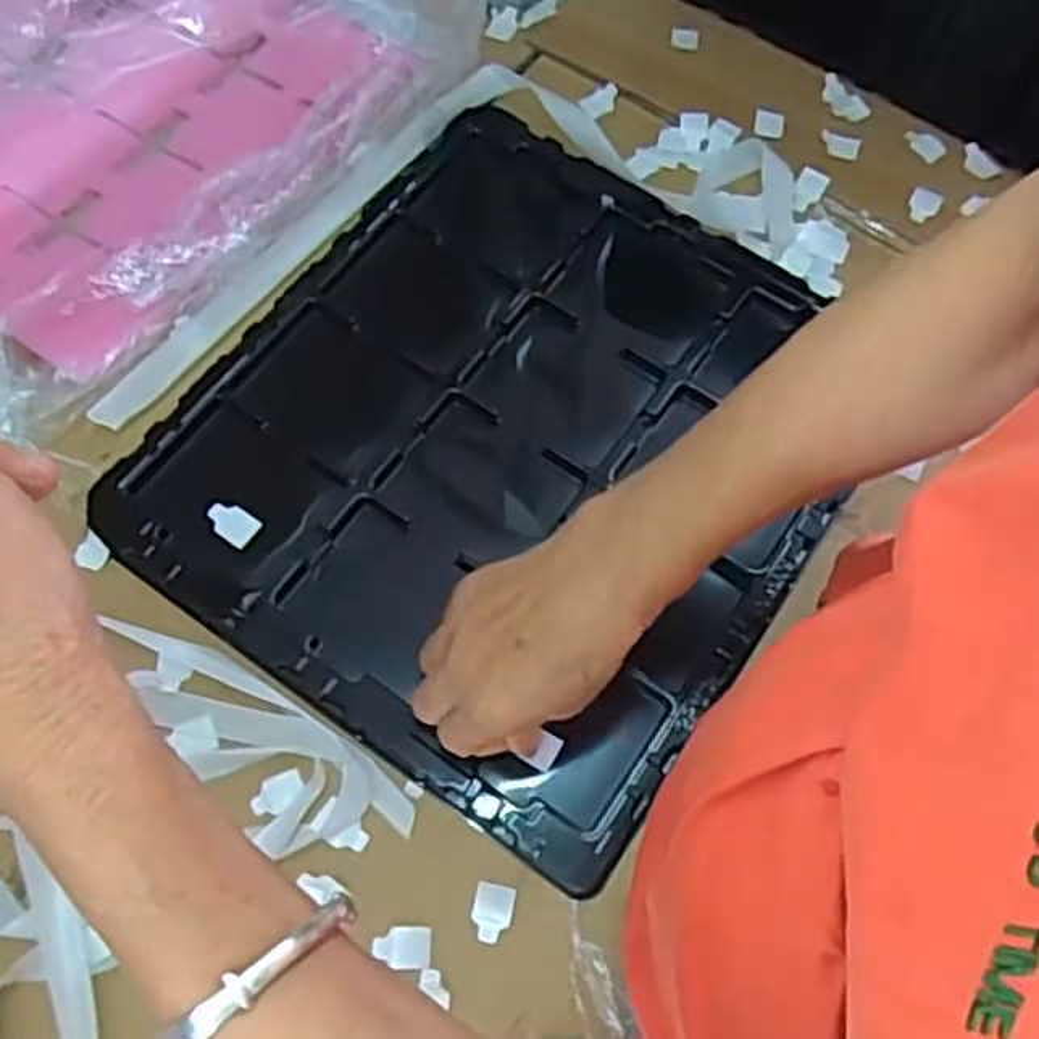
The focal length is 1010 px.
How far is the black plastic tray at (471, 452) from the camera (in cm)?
57.2
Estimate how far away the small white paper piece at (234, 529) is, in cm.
55.0
